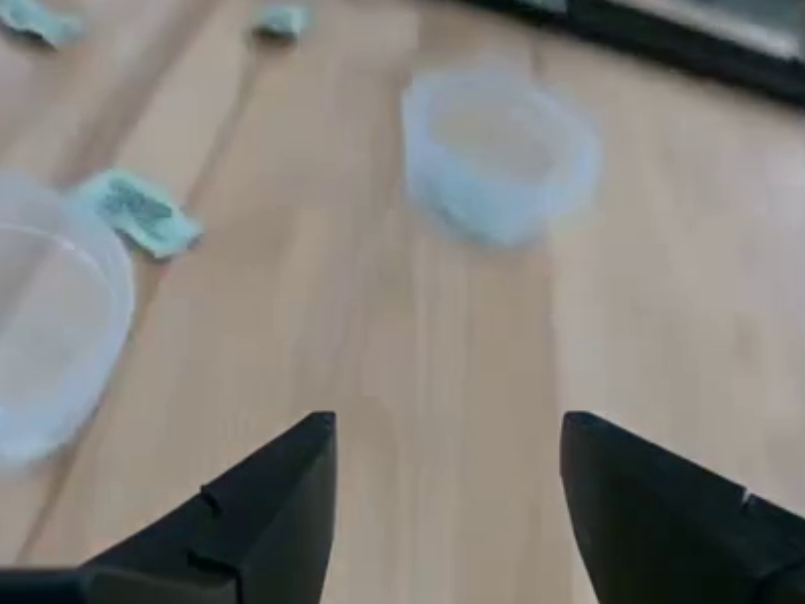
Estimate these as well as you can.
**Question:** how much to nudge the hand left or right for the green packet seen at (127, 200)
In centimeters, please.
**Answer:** left 13.2 centimetres

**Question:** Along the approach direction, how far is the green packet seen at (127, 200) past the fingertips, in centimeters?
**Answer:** 21.1 centimetres

